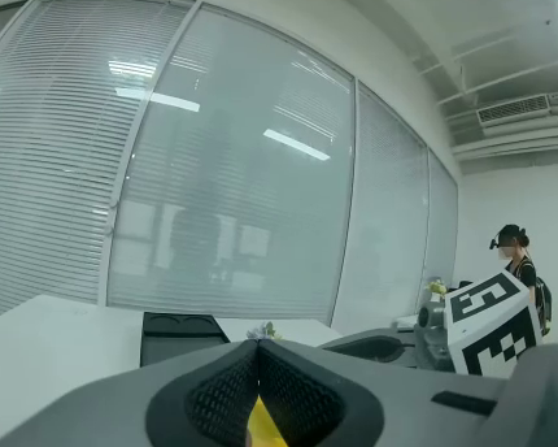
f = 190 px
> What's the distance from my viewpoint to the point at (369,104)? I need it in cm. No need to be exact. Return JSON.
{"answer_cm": 127}
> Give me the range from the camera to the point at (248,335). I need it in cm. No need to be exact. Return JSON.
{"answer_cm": 45}
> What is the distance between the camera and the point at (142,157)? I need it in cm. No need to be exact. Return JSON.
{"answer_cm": 59}
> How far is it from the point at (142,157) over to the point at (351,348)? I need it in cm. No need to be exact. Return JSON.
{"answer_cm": 79}
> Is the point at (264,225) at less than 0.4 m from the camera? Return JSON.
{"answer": false}
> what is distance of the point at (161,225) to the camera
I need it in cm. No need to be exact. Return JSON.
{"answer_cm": 62}
